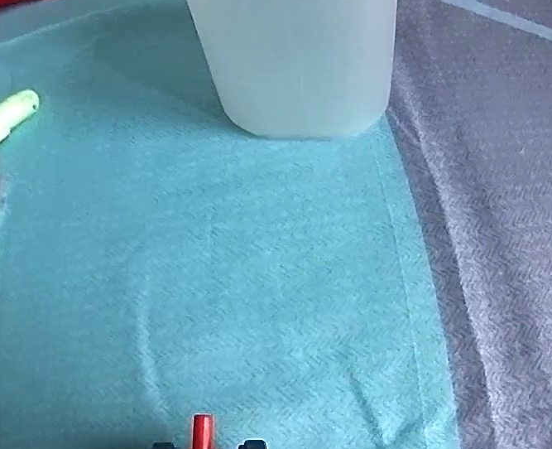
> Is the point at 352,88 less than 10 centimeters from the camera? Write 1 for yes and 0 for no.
0
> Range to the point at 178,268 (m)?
Depth: 0.163 meters.
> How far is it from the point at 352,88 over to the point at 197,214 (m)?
About 0.068 meters, straight-line.
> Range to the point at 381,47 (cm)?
The depth is 15.6 centimeters.
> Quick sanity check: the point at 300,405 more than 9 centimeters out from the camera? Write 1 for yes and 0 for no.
1
